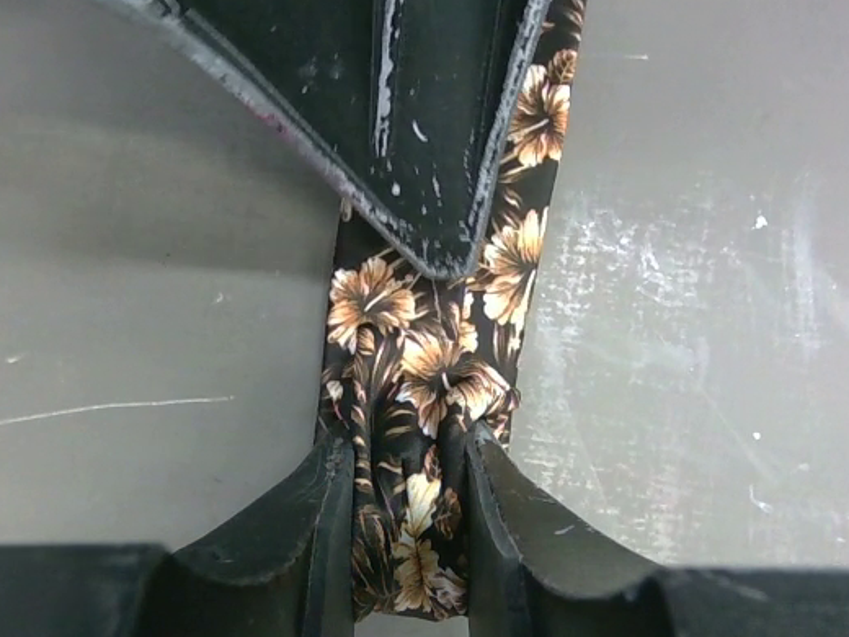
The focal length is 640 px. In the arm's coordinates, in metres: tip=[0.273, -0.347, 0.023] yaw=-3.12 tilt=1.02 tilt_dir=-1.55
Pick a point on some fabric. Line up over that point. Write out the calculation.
Fabric: at (420, 353)
Where the gripper would land: (412, 437)
Gap right in the picture: about 0.001 m
Gap up in the picture: about 0.019 m
Picture right, in the arm's axes = (cos(yaw), sin(yaw)) = (cos(-3.12), sin(-3.12)) = (-1.000, -0.022)
Picture up, in the arm's axes = (-sin(yaw), cos(yaw)) = (0.022, -1.000)
Move = gap right * picture right + gap up * picture up = 0.001 * (-1.000, -0.022) + 0.019 * (0.022, -1.000) = (-0.001, -0.019) m
Goal = tip + move = (0.273, -0.347) + (-0.001, -0.019) = (0.272, -0.366) m
Distance to move = sqrt((-0.001)^2 + (-0.019)^2) = 0.019 m
Already lined up (within 0.02 m)? 0.019 < 0.02, so yes
